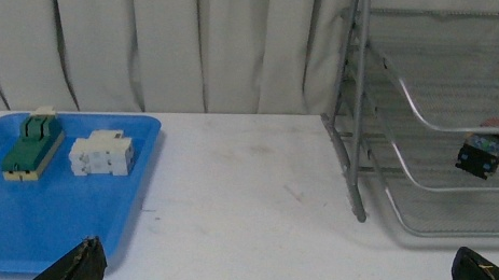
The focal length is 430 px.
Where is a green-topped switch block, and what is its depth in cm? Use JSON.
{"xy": [33, 145], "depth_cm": 59.7}
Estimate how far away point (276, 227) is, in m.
0.508
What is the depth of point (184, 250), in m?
0.473
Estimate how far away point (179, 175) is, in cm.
60.2
